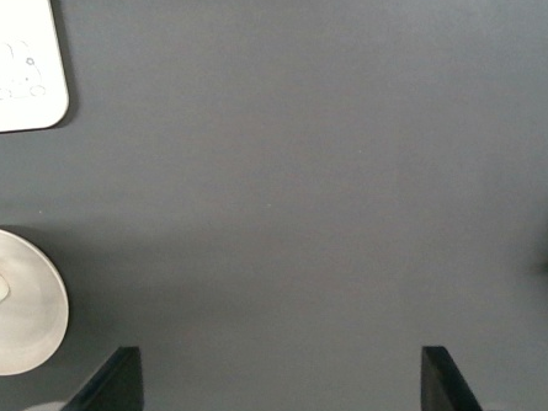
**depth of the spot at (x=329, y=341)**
Roughly 61 centimetres.

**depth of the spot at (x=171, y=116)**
Roughly 56 centimetres.

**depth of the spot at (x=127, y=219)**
Roughly 59 centimetres.

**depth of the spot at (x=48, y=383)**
Roughly 66 centimetres.

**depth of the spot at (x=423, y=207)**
Roughly 56 centimetres.

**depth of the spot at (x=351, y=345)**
Roughly 61 centimetres.

